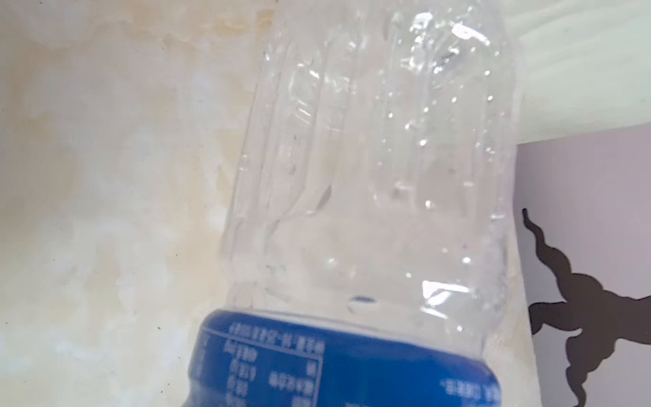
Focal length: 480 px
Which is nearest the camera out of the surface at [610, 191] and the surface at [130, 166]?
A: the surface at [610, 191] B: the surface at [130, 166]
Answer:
B
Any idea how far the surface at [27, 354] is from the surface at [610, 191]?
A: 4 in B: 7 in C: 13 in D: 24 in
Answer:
D
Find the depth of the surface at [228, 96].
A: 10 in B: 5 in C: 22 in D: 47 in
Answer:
A
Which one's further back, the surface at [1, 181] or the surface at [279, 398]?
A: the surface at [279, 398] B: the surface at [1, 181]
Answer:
B
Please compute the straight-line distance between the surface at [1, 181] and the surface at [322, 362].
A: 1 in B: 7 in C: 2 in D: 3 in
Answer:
B
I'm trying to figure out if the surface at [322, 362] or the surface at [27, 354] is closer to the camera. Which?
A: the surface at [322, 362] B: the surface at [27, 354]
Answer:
A
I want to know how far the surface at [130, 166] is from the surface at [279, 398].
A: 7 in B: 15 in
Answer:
A
